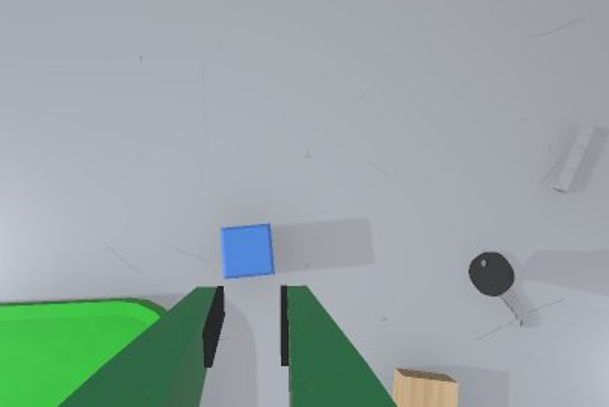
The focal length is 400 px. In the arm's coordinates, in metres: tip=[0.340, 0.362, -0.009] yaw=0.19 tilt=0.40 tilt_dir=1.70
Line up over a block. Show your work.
Block: pixel (247, 251)
Where the gripper would land: (258, 284)
Offset right in the image ≈ -0.004 m
Offset up in the image ≈ 0.016 m
Image right, in the arm's axes = (cos(yaw), sin(yaw)) = (cos(0.19), sin(0.19)) = (0.982, 0.189)
Image up, in the arm's axes = (-sin(yaw), cos(yaw)) = (-0.189, 0.982)
Move = offset right * image right + offset up * image up = -0.004 * (0.982, 0.189) + 0.016 * (-0.189, 0.982) = (-0.007, 0.015) m
New position = tip + move = (0.340, 0.362) + (-0.007, 0.015) = (0.333, 0.377) m
Distance to move = sqrt((-0.007)^2 + 0.015^2) = 0.017 m
Lined up already (within 0.02 m)? 0.017 < 0.02, so yes
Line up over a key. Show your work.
Key: pixel (499, 283)
Where the gripper would land: (258, 284)
Offset right in the image ≈ 0.123 m
Offset up in the image ≈ -0.001 m
Image right, in the arm's axes = (cos(yaw), sin(yaw)) = (cos(0.19), sin(0.19)) = (0.982, 0.189)
Image up, in the arm's axes = (-sin(yaw), cos(yaw)) = (-0.189, 0.982)
Move = offset right * image right + offset up * image up = 0.123 * (0.982, 0.189) + (-0.001) * (-0.189, 0.982) = (0.121, 0.022) m
New position = tip + move = (0.340, 0.362) + (0.121, 0.022) = (0.461, 0.384) m
Distance to move = sqrt(0.121^2 + 0.022^2) = 0.123 m
Lined up already (within 0.02 m)? 0.123 >= 0.02, so no
